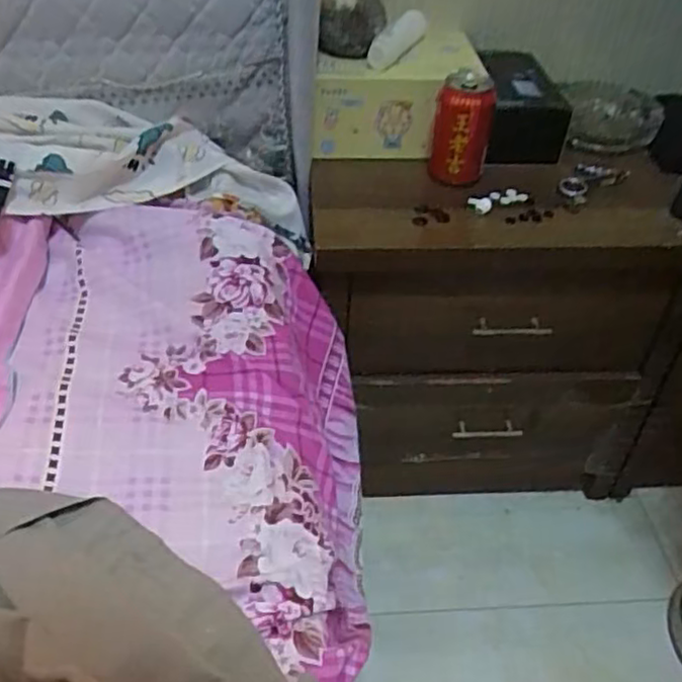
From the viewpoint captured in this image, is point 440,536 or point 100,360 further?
point 440,536

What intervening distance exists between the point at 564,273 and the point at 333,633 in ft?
1.497

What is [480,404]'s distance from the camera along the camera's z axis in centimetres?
89.3

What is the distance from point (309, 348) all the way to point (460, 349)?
22.0cm

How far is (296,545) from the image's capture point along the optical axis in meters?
0.509

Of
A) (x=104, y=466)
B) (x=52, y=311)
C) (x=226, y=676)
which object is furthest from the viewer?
(x=52, y=311)

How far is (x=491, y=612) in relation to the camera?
92.3 cm

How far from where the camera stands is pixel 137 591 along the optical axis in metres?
0.439

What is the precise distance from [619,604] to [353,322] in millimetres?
528

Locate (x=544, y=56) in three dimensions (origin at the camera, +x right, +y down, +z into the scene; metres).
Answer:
(0.288, -0.402, 0.984)

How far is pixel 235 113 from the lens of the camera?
2.619 ft

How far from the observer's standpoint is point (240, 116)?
802mm

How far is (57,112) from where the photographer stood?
0.748 meters

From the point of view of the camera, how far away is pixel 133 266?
2.226 ft

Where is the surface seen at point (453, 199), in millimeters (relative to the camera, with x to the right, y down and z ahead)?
(126, -158, 780)

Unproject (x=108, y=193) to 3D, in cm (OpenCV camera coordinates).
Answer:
(-23.6, -15.0, 71.0)

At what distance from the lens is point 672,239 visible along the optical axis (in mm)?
741

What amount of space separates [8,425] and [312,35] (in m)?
0.488

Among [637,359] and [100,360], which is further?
[637,359]

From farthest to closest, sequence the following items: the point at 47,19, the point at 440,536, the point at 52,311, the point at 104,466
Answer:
the point at 440,536
the point at 47,19
the point at 52,311
the point at 104,466

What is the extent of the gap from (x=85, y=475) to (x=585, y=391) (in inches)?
24.29

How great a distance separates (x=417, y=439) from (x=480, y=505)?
19.2 centimetres

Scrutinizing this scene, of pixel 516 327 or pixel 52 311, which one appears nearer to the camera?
pixel 52 311
